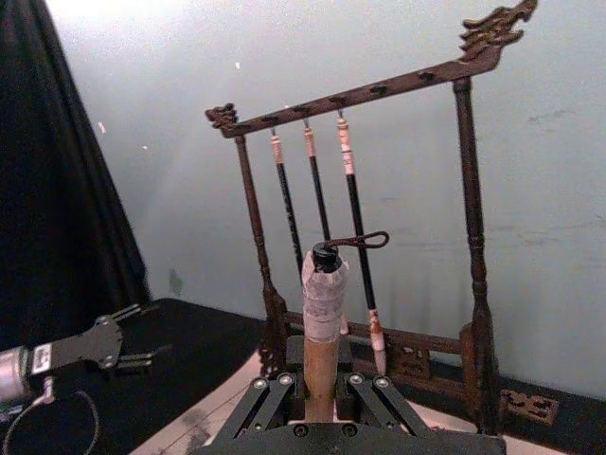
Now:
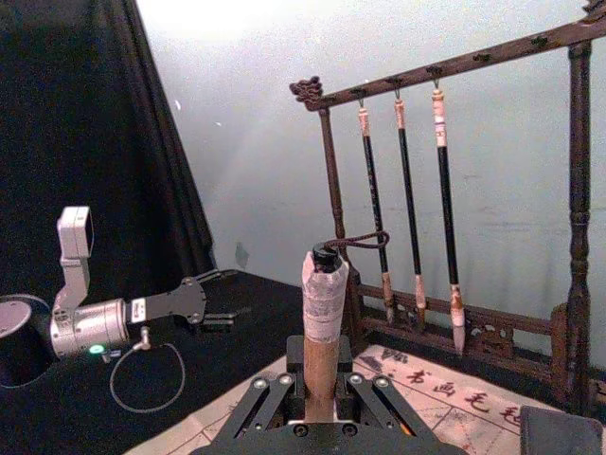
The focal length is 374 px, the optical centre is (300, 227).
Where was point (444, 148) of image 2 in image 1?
[352, 176]
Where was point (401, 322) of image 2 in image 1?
hidden
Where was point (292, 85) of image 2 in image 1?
[207, 112]
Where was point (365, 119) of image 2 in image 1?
[277, 147]
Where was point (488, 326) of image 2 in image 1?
[406, 348]
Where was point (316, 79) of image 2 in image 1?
[231, 106]
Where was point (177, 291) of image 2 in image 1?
[90, 332]
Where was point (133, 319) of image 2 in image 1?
[35, 370]
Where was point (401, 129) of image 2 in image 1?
[312, 157]
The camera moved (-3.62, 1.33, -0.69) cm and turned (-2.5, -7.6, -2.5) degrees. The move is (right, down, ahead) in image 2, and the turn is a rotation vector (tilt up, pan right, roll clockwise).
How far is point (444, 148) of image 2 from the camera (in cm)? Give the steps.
Same point in image 1: (352, 176)
Lens distortion: small
With the camera's turn undone = (352, 176) rotated by (2.5, 7.6, 2.5) degrees = (407, 161)
Disparity in x = 407 - 444 = -37 px
Pixels from centre = 407 - 300 = 107 px
Depth = (focal length * move right - pixels from centre * move ahead) / disparity = (374 * (-3.62) - 107 * (-0.69)) / (-37) = (-1353.88 - (-73.83)) / (-37) = -1280.05 / (-37) = 34.6 cm
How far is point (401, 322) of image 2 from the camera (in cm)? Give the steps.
Same point in image 1: hidden, so can't triangulate
Estimated depth ~ 44.9 cm
